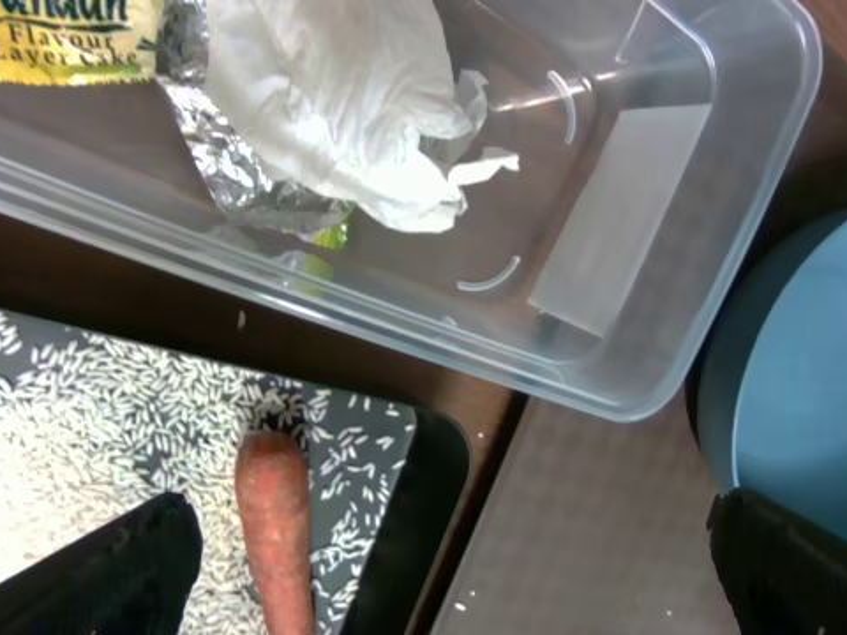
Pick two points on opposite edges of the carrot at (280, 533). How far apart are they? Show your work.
Actual size ~ 2.4 cm
Opposite edges: (245, 535), (308, 532)
Size in the image = sqrt((308 - 245)**2 + (535 - 532)**2) = 63 px
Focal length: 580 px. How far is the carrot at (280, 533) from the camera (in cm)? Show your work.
Distance from the camera = focal length * actual size / size in the image = 580 * 2.4 / 63 = 22.1 cm
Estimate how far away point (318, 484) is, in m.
0.246
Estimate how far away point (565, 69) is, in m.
0.240
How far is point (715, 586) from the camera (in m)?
0.358
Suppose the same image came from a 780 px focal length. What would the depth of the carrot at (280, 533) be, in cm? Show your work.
Distance from the camera = focal length * actual size / size in the image = 780 * 2.4 / 63 = 29.7 cm
